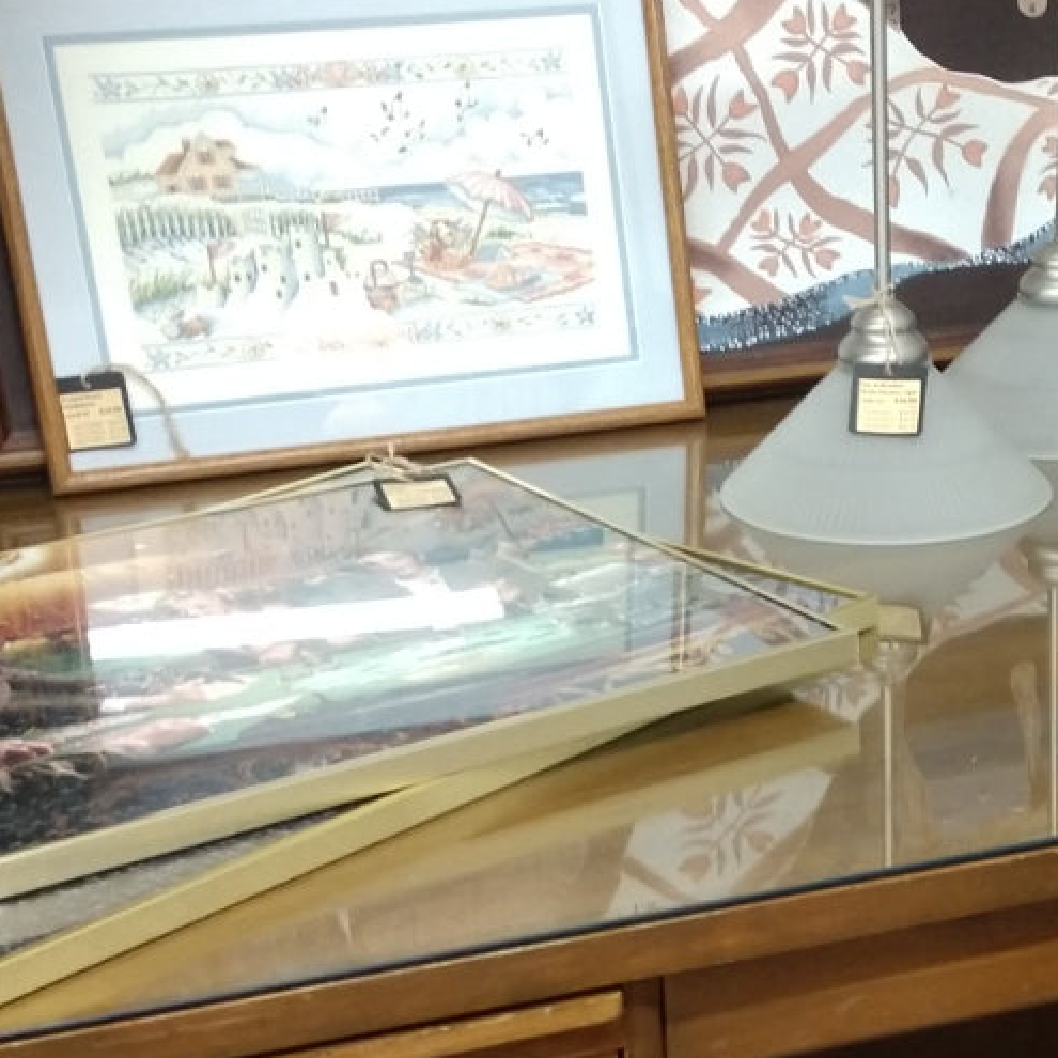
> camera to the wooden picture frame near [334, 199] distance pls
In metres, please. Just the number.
2.23
